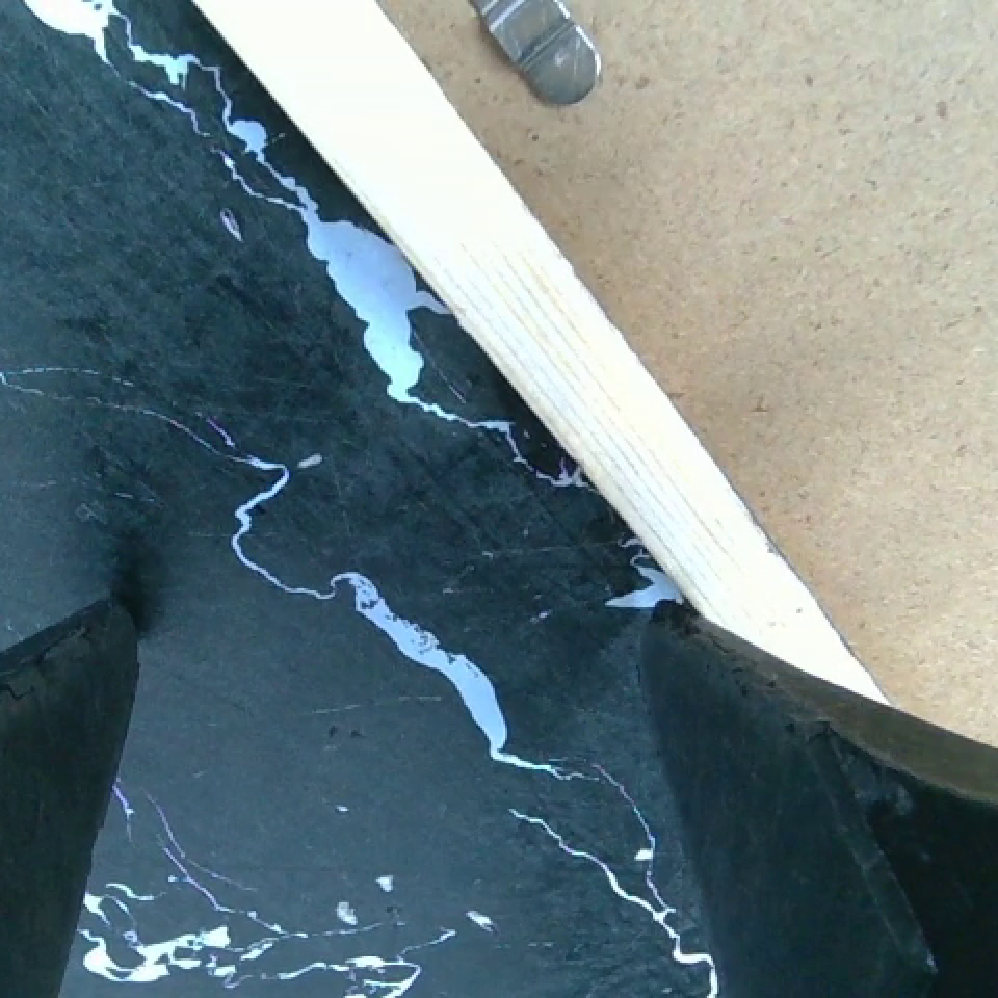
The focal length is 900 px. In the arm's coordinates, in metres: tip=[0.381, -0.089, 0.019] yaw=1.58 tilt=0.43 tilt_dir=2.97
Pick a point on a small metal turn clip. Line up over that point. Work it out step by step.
Small metal turn clip: at (547, 57)
Where the gripper would land: (383, 605)
Offset right in the image ≈ 0.020 m
Offset up in the image ≈ 0.083 m
Image right, in the arm's axes = (cos(yaw), sin(yaw)) = (cos(1.58), sin(1.58)) = (-0.009, 1.000)
Image up, in the arm's axes = (-sin(yaw), cos(yaw)) = (-1.000, -0.009)
Move = offset right × image right + offset up × image up = 0.020 × (-0.009, 1.000) + 0.083 × (-1.000, -0.009) = (-0.083, 0.019) m
Goal = tip + move = (0.381, -0.089) + (-0.083, 0.019) = (0.298, -0.070) m
Length of the move = √((-0.083)² + 0.019²) = 0.085 m
Lined up before the move (within 0.02 m)? 0.085 ≥ 0.02, so no
